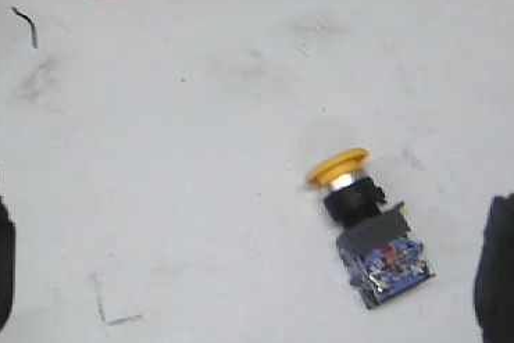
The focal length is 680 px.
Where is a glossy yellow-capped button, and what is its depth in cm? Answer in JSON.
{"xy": [349, 160], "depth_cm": 36.4}
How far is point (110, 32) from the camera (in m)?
0.428
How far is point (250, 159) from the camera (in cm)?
39.3
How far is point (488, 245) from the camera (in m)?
0.098
